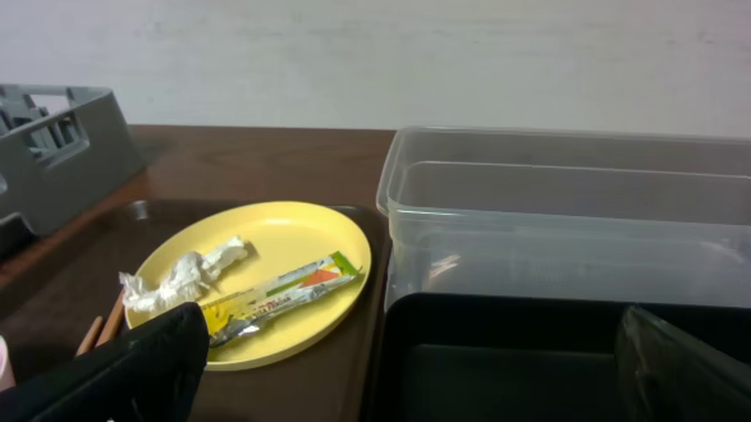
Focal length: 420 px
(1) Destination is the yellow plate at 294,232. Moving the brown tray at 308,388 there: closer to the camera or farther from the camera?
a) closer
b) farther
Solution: b
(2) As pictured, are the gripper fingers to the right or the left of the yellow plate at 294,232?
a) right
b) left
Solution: a
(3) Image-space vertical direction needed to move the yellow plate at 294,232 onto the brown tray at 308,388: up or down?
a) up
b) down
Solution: b
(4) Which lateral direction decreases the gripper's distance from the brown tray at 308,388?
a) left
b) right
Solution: a
